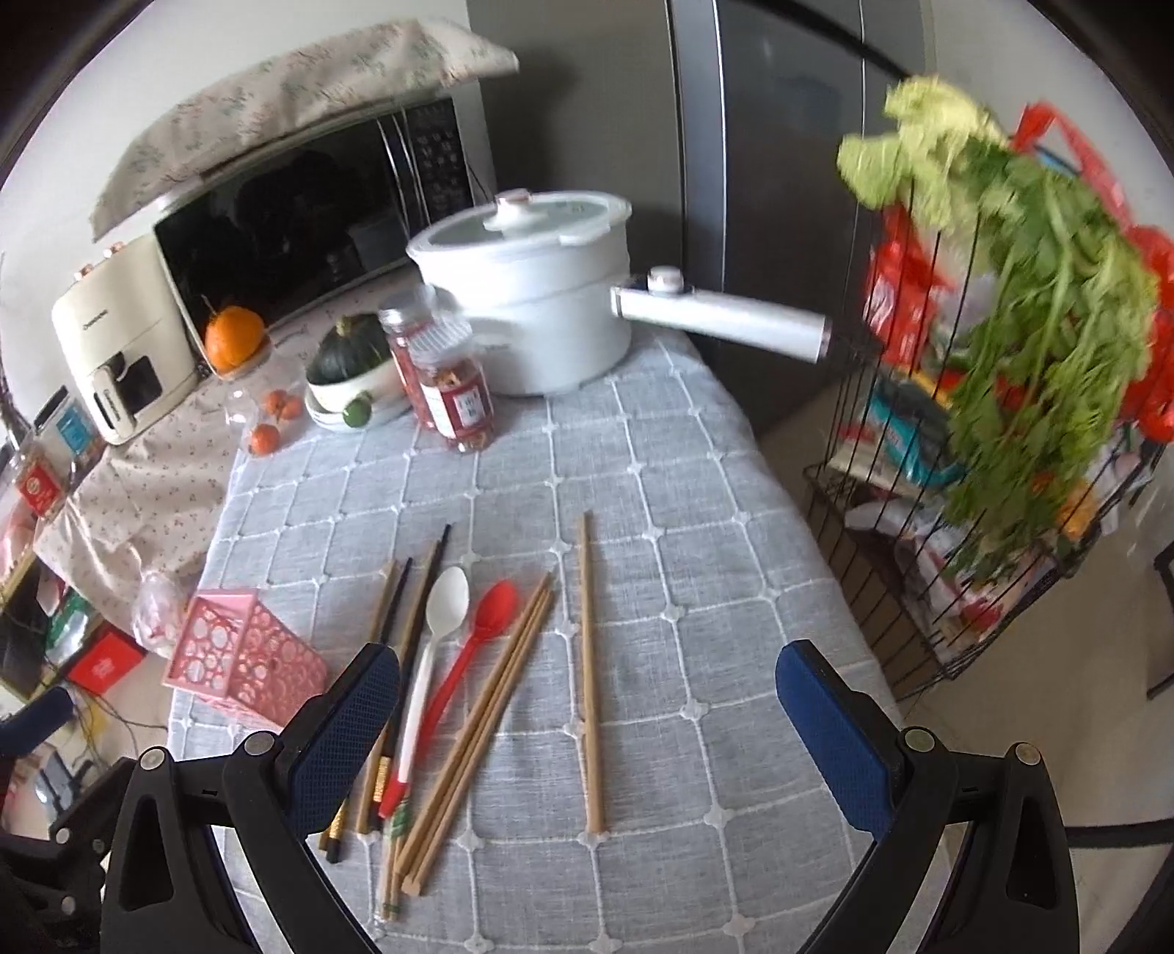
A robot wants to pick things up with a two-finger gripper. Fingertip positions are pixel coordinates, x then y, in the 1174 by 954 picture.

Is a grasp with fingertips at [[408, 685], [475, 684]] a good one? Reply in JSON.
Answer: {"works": false, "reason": "slips"}

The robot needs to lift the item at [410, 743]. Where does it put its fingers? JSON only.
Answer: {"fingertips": [[397, 728], [437, 735]]}

